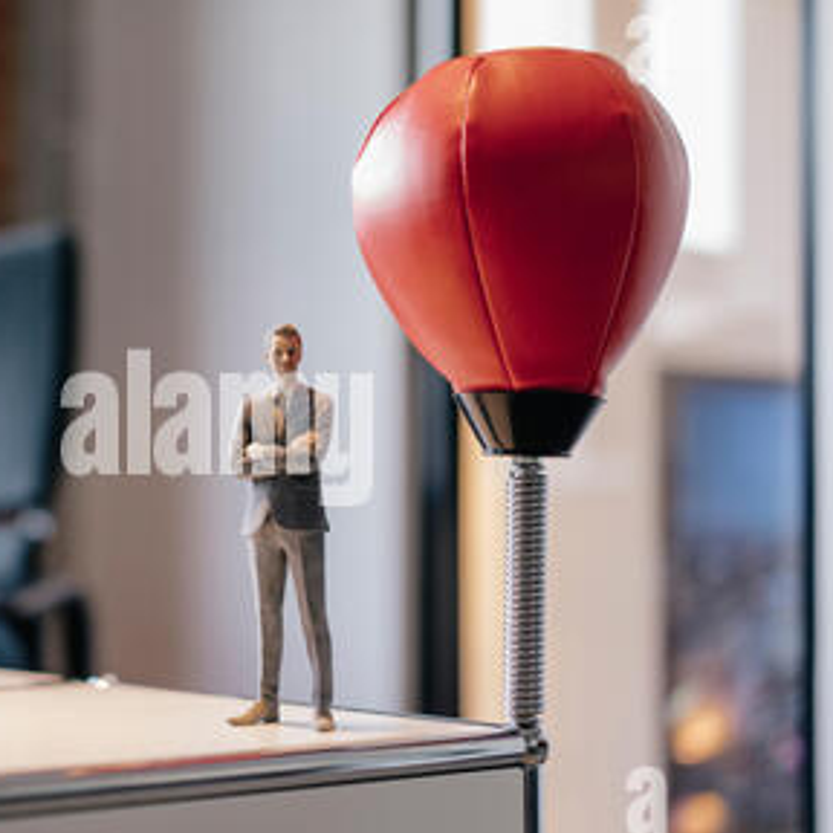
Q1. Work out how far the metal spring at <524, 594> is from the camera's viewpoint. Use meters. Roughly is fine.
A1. 0.94

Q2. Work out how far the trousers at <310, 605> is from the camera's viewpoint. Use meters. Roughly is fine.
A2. 0.91

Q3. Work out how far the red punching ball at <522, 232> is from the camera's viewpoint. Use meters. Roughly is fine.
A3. 0.88

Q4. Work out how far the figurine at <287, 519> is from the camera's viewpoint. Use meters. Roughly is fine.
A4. 0.89

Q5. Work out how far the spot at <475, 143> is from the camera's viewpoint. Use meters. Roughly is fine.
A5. 0.87

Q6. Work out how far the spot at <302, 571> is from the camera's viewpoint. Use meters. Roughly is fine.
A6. 0.90

